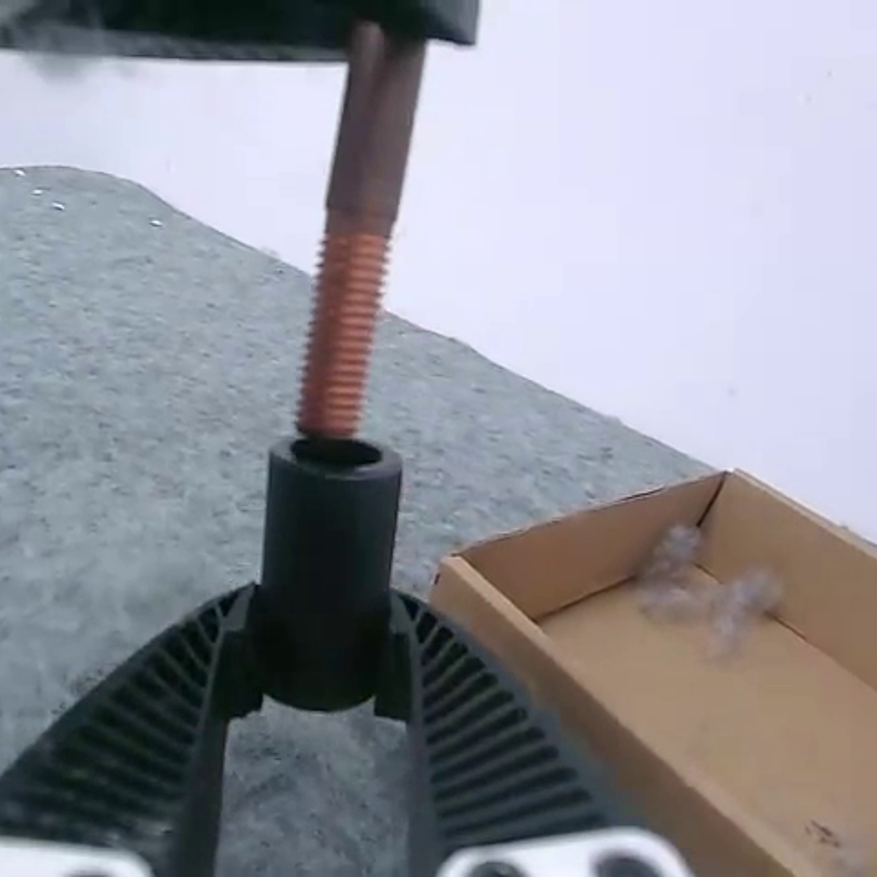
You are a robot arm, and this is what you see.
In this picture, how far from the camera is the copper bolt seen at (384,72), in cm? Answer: 10.2 centimetres
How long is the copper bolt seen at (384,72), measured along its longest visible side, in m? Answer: 0.051 metres
